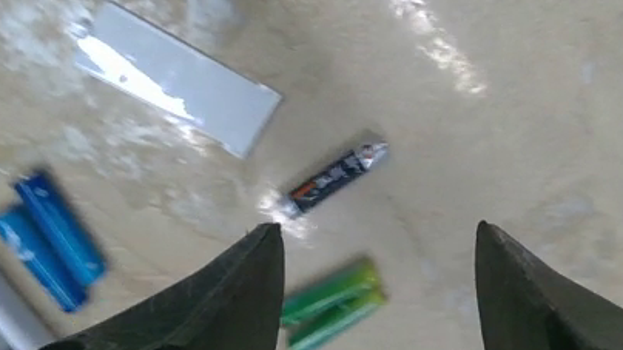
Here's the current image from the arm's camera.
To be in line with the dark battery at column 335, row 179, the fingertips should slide 1.6 centimeters to the left.
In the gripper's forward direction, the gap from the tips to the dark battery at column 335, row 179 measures 5.4 centimeters.
